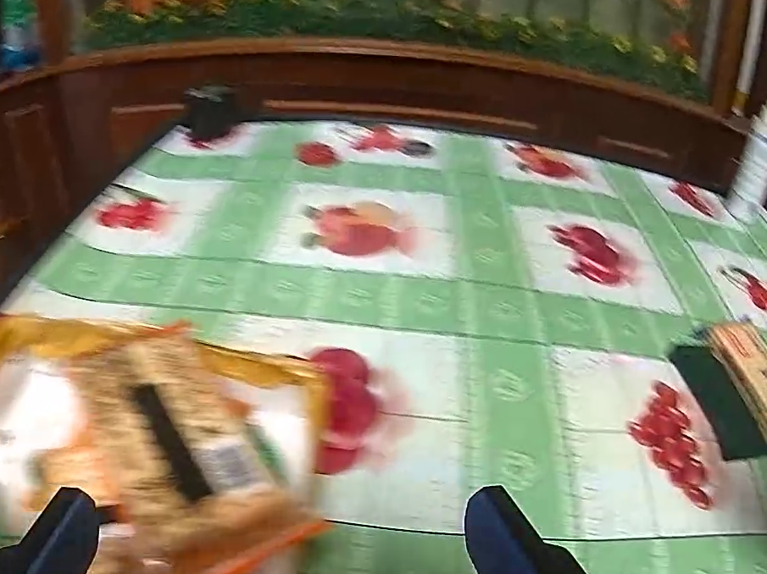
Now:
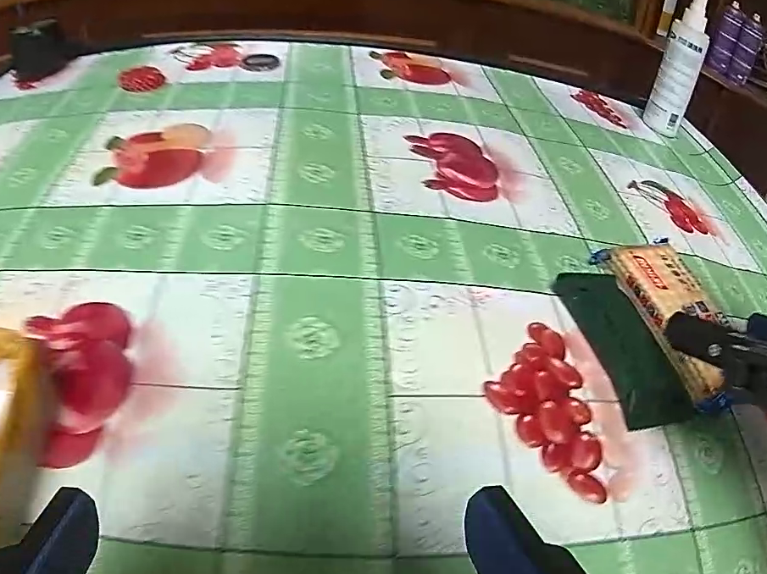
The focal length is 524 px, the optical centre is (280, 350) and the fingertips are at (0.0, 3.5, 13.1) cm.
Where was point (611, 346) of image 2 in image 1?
[710, 399]
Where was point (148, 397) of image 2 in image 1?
[395, 424]
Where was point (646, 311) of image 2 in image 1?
[734, 373]
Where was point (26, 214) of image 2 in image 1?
[247, 266]
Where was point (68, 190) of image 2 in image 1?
[281, 250]
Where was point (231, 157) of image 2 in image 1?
[417, 236]
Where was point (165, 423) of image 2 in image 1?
[410, 443]
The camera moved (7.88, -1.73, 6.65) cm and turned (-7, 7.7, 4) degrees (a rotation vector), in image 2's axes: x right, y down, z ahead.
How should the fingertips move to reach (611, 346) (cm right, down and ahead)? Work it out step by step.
Same point in image 1: (710, 399)
Lens distortion: too large to triangulate
Depth ≈ 22.6 cm
Right of the camera ≈ 16.7 cm
Down from the camera ≈ -0.2 cm
From the fingertips = (right, down, depth) - fingertips = (16.7, -0.2, 22.6) - (0.0, 3.5, 13.1) = (16.7, -3.7, 9.5) cm
Would the fingertips close on that exact spot? no
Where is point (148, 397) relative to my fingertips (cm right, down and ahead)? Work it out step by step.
Same point in image 1: (395, 424)
Lens distortion: small
Without the rotation = (395, 424) rotated by (7, -7.7, -4) degrees = (325, 353)
Disparity in x = 325 - 148 = 177 px
Pixels from centre = 325 - 280 = 45 px
Depth = (focal length · move right - pixels from centre · move ahead) / disparity = (524 · 7.88 - 45 · 6.65) / 177 = (4129.12 - 299.25) / 177 = 3829.87 / 177 = 21.6 cm
Right of the camera ≈ -5.6 cm
Down from the camera ≈ 2.0 cm
From the fingertips = (right, down, depth) - fingertips = (-5.6, 2.0, 21.6) - (0.0, 3.5, 13.1) = (-5.6, -1.5, 8.5) cm
Would the fingertips close on that exact spot? no
